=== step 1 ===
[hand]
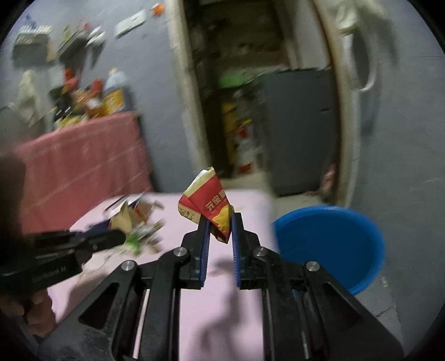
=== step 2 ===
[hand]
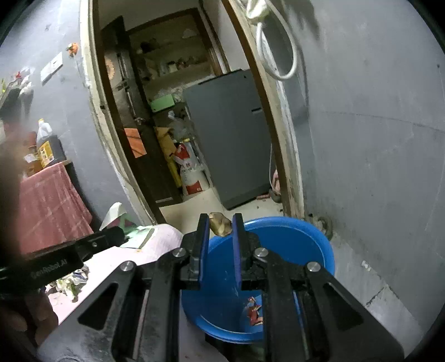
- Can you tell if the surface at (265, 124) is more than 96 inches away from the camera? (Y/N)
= N
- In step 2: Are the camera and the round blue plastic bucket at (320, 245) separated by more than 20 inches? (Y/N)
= N
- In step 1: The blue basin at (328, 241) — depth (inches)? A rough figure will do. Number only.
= 15
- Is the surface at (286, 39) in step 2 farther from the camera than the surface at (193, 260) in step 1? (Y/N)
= Y
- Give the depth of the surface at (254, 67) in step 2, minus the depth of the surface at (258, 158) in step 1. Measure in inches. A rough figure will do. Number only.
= -39
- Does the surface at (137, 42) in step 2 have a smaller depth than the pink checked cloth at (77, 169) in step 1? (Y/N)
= N
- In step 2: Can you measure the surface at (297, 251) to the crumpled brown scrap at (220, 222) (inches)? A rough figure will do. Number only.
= 11
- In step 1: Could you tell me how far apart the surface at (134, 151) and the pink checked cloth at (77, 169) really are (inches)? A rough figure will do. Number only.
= 11
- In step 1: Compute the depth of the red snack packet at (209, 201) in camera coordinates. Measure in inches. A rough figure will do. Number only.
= 4
